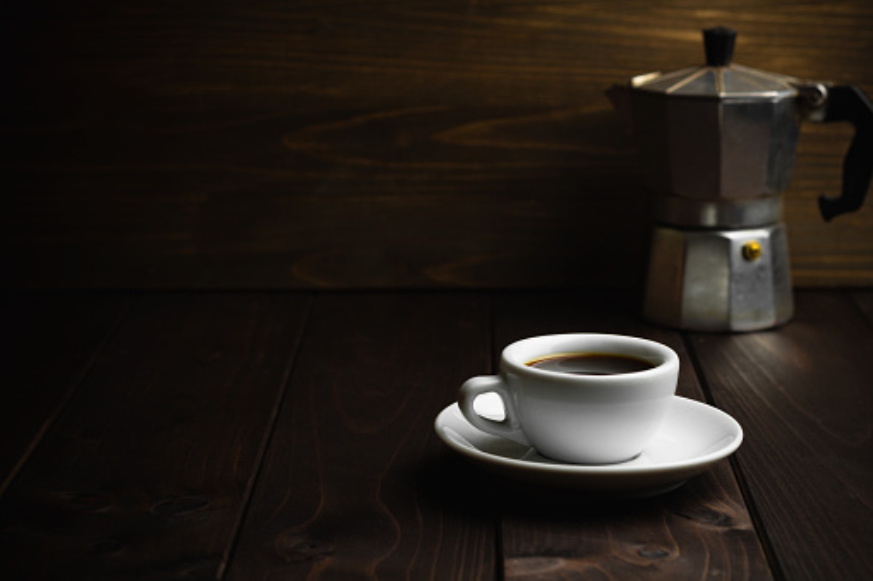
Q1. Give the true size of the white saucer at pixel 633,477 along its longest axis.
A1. approximately 13.2 cm

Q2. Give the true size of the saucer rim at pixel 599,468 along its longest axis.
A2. approximately 12.3 cm

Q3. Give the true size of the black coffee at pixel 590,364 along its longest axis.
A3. approximately 5.9 cm

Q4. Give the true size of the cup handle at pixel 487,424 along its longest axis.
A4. approximately 3.9 cm

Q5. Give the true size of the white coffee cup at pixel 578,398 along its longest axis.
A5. approximately 9.5 cm

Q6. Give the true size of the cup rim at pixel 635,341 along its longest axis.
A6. approximately 7.9 cm

